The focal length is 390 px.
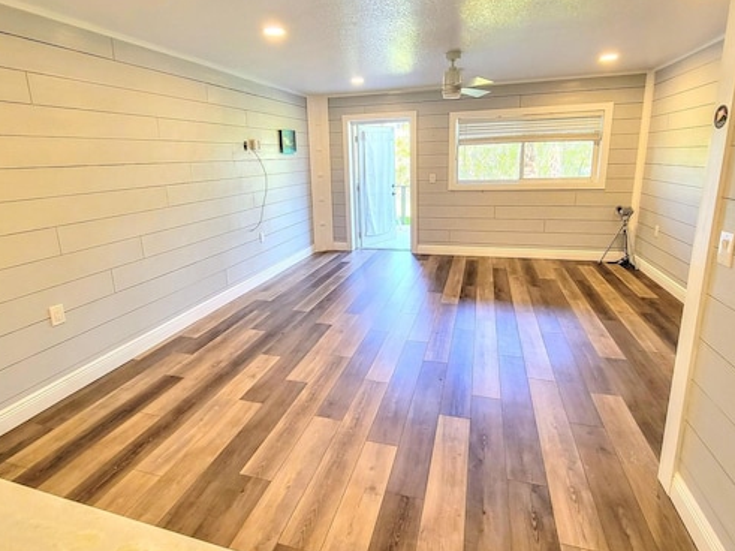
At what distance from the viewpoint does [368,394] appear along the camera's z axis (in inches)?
97.4

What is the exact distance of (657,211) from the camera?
4214 mm

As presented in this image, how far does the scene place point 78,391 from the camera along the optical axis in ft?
8.36

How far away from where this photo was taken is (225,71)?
11.8ft

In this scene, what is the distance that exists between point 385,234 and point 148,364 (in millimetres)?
4424

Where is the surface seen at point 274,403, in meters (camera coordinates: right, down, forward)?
(-0.56, 0.75, 2.40)

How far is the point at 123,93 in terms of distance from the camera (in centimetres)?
262

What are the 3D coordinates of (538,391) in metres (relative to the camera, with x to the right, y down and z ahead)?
(1.04, 0.70, 2.47)

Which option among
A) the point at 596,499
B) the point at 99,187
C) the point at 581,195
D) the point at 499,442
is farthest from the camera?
the point at 581,195

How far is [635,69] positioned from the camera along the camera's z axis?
13.6ft

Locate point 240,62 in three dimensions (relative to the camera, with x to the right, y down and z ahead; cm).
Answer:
(-115, -194, 337)

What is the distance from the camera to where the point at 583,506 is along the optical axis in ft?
5.59

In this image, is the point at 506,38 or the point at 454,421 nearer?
the point at 454,421

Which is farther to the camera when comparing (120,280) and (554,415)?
(120,280)

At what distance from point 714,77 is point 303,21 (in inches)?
130

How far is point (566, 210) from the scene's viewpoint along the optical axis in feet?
16.3

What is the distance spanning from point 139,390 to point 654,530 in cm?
275

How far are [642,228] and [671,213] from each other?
2.50 ft

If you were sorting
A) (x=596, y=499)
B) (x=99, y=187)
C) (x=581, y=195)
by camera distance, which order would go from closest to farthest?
(x=596, y=499), (x=99, y=187), (x=581, y=195)

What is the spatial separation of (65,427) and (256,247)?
2.51 metres

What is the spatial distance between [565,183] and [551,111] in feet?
2.97

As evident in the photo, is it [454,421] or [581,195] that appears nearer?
[454,421]

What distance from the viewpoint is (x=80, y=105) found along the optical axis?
235cm
